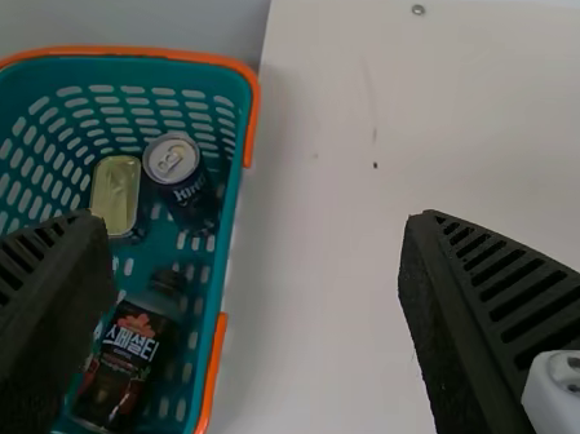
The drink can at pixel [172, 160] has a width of 2.0 in.
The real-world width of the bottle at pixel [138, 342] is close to 2.6 in.
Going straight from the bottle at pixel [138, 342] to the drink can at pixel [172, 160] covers 7.1 in.
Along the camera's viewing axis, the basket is 21.6 in out.
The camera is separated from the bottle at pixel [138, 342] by 19.3 in.
